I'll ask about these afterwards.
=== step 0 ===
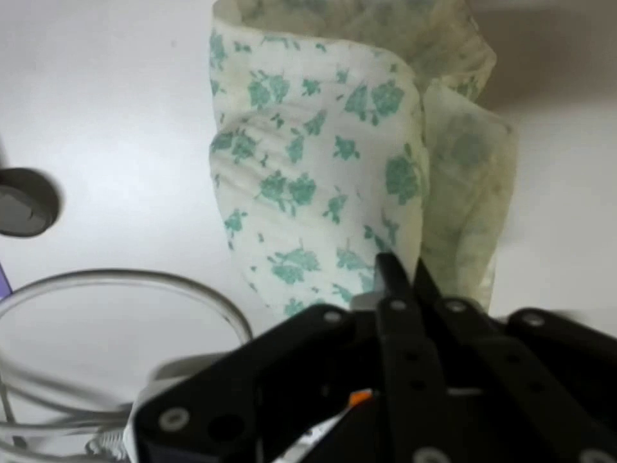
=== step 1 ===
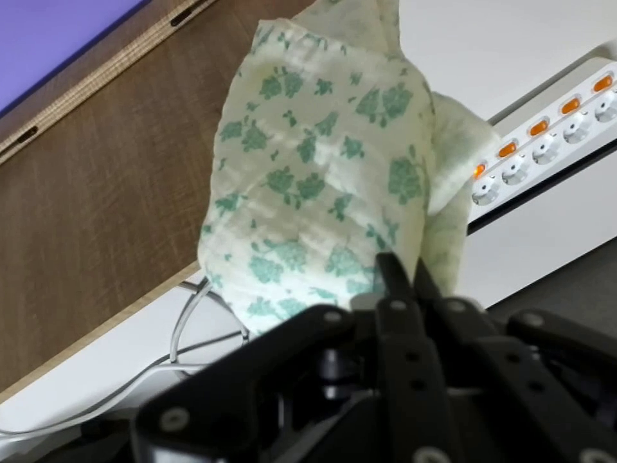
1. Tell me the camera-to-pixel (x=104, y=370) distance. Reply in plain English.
Along the camera's viewing axis, pixel (x=104, y=370) is 25.3 inches out.
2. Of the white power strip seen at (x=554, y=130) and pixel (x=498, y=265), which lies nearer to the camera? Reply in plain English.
Checking the white power strip seen at (x=554, y=130) against pixel (x=498, y=265), the one with less depth is the white power strip seen at (x=554, y=130).
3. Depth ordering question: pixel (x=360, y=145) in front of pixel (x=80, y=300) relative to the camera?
yes
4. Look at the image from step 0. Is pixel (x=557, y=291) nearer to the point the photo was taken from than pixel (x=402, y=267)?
no
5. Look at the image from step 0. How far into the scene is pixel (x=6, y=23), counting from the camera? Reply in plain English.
Relative to the camera, pixel (x=6, y=23) sits at a depth of 10.2 inches.
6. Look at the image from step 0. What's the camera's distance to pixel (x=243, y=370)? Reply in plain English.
In camera coordinates, pixel (x=243, y=370) has a depth of 3.9 inches.
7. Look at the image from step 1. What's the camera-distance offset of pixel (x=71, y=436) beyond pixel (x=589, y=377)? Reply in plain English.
How much farther pixel (x=71, y=436) is than pixel (x=589, y=377) from the camera: 22.9 inches.
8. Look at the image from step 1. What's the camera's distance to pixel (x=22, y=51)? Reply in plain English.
Along the camera's viewing axis, pixel (x=22, y=51) is 17.0 inches out.
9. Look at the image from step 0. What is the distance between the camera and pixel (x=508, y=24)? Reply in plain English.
Measured from the camera, pixel (x=508, y=24) is 10.5 inches away.
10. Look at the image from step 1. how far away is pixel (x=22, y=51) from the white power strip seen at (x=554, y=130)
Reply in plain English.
The real-world distance between the white power strip seen at (x=554, y=130) and pixel (x=22, y=51) is approximately 22.1 inches.
